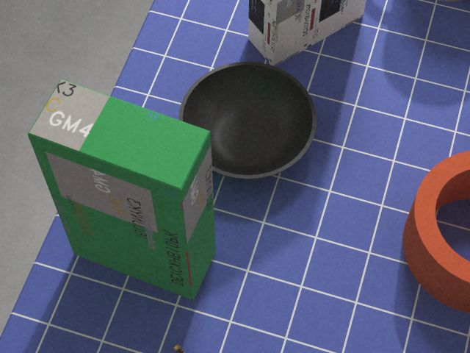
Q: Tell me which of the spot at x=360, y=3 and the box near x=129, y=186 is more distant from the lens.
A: The spot at x=360, y=3
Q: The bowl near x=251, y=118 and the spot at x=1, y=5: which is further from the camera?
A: The spot at x=1, y=5
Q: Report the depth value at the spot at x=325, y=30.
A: ~730 mm
